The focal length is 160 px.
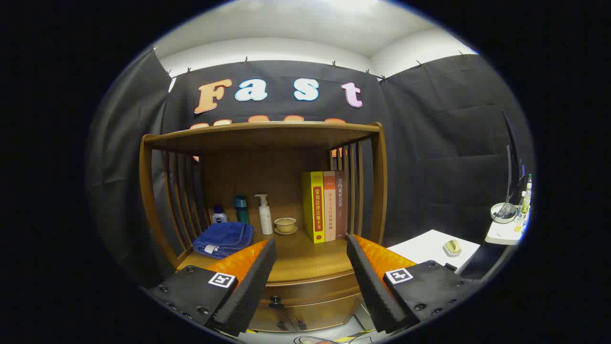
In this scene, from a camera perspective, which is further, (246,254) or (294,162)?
(294,162)

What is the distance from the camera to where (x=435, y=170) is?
1018 mm

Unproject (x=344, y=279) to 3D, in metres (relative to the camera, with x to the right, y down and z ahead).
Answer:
(0.095, 0.316, 0.334)

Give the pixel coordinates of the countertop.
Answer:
(305,260)

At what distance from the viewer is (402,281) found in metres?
0.053

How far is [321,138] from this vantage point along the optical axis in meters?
0.412

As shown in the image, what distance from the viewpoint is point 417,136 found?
1.123m

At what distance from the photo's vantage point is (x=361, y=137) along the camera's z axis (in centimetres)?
39.3

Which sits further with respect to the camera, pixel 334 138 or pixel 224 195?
pixel 224 195

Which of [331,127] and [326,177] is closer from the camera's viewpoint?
[331,127]

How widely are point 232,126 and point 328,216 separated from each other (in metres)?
0.422

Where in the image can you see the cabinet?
(148, 191)

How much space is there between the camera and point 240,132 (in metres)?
0.288

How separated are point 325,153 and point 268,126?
0.435 metres

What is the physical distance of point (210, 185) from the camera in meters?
0.592

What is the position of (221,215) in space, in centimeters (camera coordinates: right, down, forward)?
(-37.1, 18.0, 56.5)

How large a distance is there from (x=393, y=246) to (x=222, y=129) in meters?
0.867

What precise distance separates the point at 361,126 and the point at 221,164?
0.578m

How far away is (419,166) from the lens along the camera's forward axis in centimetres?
114.7
